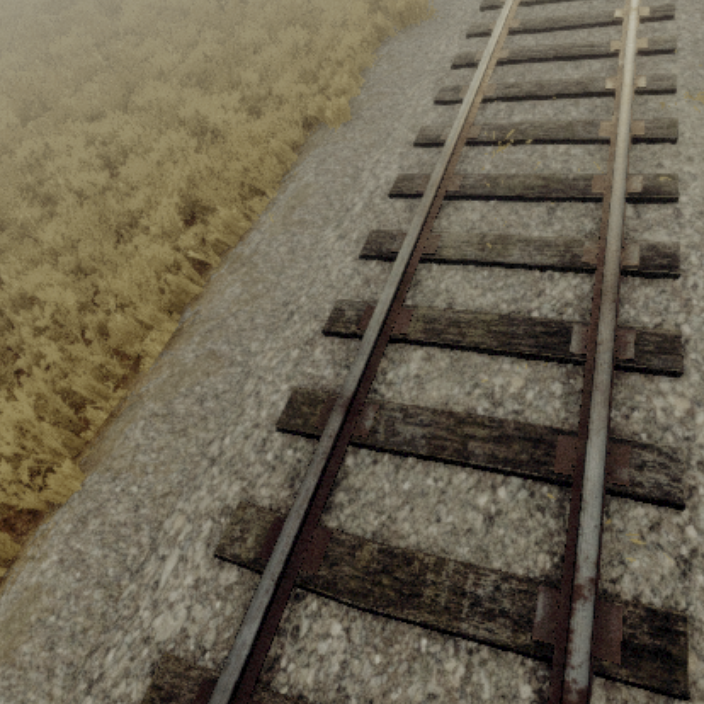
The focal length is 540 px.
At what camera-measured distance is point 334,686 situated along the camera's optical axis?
8.60ft

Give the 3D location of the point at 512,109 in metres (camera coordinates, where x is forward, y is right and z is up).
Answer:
(6.63, 1.76, 2.66)

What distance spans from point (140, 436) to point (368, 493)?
1992 millimetres

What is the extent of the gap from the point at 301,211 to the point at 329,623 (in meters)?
4.48

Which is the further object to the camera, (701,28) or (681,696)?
(701,28)

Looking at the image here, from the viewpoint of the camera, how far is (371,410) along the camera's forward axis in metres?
3.78

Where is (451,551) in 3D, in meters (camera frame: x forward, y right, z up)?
(3.06, 0.56, -1.16)

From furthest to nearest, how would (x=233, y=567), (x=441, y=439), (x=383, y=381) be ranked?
(x=383, y=381) → (x=441, y=439) → (x=233, y=567)

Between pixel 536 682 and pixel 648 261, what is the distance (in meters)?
3.26

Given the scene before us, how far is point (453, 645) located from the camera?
2703mm

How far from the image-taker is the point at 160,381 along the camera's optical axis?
15.4 feet

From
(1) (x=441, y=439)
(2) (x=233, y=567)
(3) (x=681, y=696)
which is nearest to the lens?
(3) (x=681, y=696)

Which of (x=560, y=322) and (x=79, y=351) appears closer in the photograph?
(x=560, y=322)

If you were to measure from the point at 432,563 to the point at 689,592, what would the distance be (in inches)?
49.6

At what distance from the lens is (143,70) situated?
1110 centimetres

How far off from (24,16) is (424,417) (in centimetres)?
1667

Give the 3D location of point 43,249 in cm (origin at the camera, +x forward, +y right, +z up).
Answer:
(686, -397, 130)

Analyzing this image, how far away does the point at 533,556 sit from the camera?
118 inches

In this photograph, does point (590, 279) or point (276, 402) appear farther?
point (590, 279)

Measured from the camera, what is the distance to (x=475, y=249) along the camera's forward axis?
16.0 feet

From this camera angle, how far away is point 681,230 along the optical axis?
4.75 meters

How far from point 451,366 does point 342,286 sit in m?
1.35

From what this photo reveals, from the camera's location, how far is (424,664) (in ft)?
8.69
